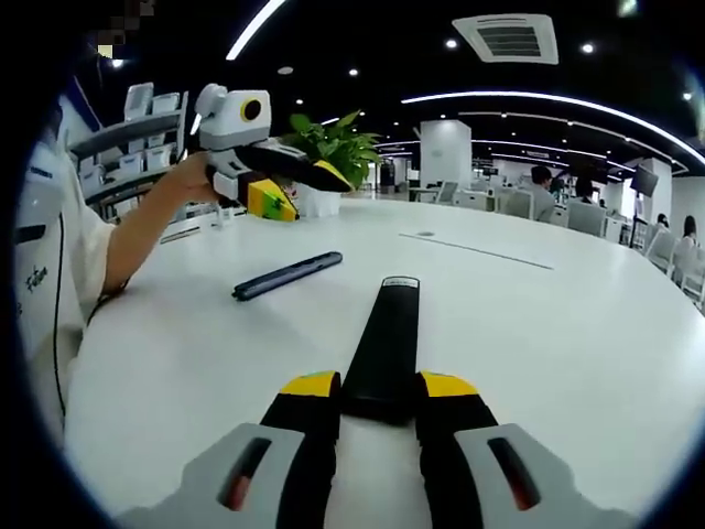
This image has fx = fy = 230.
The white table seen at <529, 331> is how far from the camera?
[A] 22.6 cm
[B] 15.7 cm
B
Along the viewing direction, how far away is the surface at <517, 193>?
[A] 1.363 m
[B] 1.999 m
B
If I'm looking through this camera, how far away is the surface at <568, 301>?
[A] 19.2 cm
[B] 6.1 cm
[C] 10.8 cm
A
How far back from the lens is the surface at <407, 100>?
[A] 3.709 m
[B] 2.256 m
A
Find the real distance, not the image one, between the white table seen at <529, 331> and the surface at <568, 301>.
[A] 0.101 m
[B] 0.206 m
A
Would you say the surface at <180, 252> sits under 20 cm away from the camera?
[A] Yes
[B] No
B
